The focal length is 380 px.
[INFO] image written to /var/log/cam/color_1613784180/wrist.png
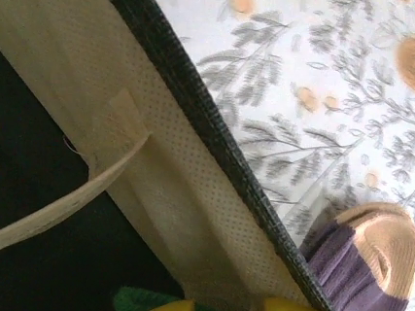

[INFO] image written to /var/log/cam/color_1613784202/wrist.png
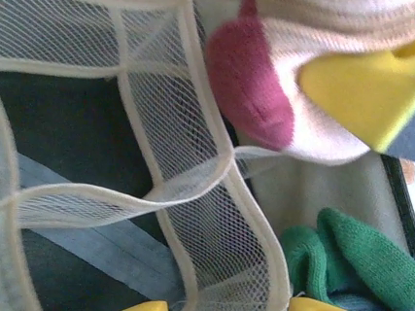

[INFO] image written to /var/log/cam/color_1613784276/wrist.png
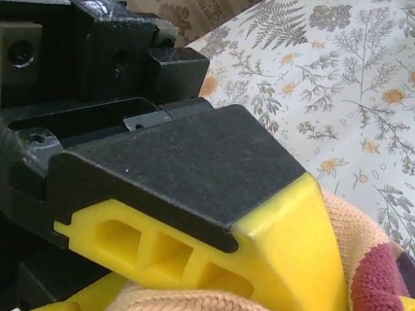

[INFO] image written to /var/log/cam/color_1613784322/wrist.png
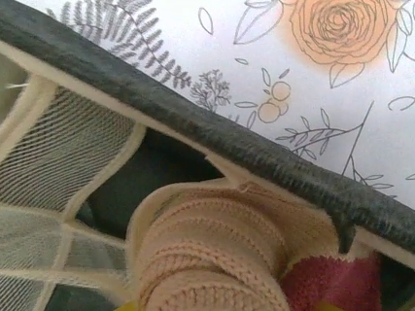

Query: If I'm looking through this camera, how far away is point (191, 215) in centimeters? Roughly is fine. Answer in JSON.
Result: {"result_cm": 8}
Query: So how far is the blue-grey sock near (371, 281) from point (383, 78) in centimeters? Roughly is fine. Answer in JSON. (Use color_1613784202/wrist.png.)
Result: {"result_cm": 8}
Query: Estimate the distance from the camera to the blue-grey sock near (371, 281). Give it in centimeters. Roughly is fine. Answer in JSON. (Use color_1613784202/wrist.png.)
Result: {"result_cm": 15}
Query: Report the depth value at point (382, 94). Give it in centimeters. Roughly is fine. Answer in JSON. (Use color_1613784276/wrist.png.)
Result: {"result_cm": 42}
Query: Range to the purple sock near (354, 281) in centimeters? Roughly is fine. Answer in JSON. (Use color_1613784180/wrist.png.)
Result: {"result_cm": 20}
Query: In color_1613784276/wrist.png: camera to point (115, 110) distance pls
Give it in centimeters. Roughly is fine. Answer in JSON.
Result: {"result_cm": 11}
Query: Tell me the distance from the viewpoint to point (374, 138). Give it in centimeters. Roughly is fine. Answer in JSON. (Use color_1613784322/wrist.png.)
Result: {"result_cm": 16}
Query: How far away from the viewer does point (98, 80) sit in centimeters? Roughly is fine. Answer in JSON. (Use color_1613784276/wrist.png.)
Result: {"result_cm": 10}
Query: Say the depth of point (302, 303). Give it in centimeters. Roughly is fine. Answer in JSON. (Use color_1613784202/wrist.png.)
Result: {"result_cm": 8}
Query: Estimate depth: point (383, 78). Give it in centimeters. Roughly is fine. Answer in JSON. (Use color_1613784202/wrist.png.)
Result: {"result_cm": 11}
